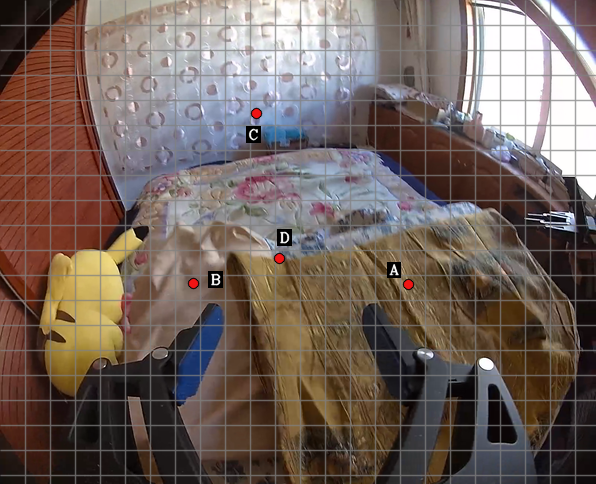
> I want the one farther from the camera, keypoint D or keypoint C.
keypoint C
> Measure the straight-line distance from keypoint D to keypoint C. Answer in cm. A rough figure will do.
165 cm
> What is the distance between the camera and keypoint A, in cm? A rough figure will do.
24 cm
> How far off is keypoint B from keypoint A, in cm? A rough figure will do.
23 cm
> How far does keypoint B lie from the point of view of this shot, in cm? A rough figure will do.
20 cm
